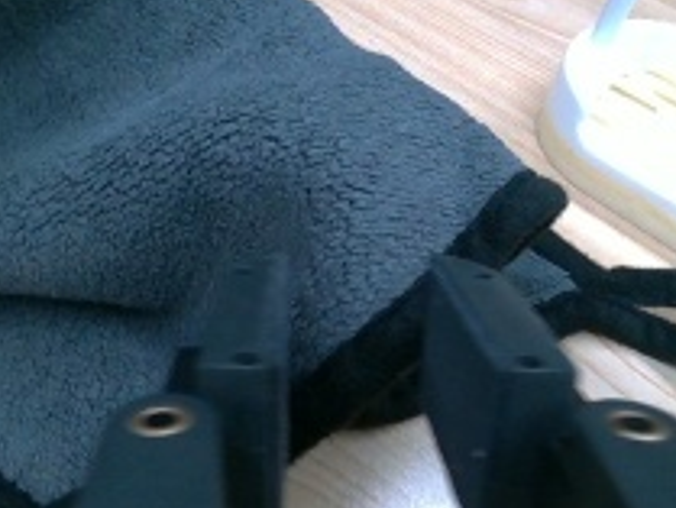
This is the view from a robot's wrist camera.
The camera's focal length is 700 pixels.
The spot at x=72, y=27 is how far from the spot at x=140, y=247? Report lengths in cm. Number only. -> 4.8
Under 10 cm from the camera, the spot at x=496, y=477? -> Yes.
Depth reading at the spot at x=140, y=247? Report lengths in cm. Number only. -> 12.5
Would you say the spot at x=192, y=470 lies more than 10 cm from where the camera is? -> No.
